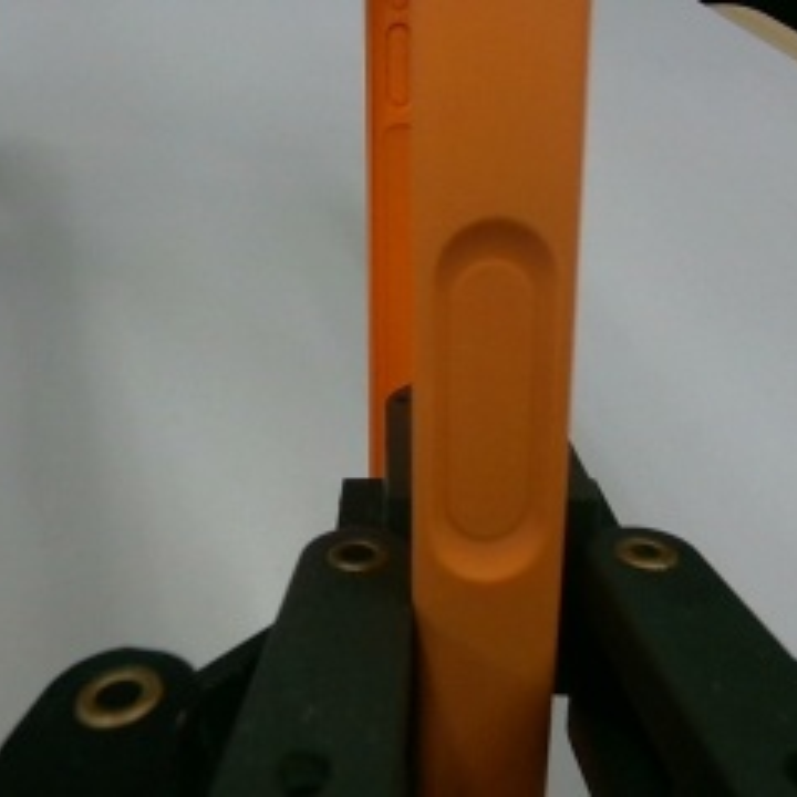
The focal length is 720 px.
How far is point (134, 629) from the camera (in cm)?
17.6
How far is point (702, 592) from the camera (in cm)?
6.6
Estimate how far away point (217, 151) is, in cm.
33.1
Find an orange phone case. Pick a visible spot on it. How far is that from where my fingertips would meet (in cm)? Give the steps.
Where the fingertips would meet: at (457, 439), depth ≈ 11.2 cm
Orange phone case: at (496, 51), depth ≈ 5.0 cm
Ahead = object depth − fingertip depth = 5.0 − 11.2 = -6.2 cm
Right of the fingertips ≈ -0.2 cm
Down from the fingertips ≈ -3.1 cm
Total distance = √(ahead² + right² + down²) = √((-6.2)² + (-0.2)² + (-3.1)²) = 6.9 cm
